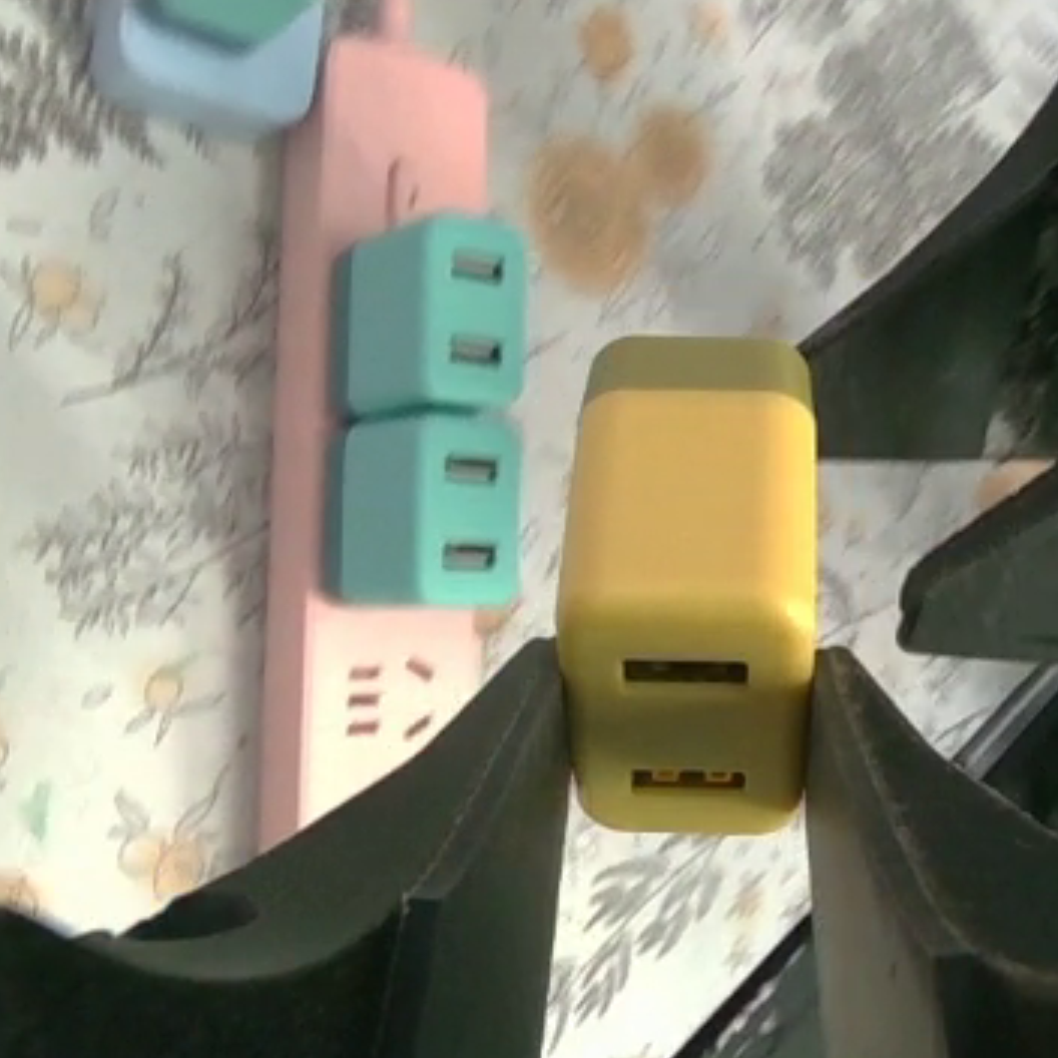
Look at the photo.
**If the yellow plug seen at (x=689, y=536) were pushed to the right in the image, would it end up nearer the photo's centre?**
no

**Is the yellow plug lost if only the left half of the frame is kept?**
yes

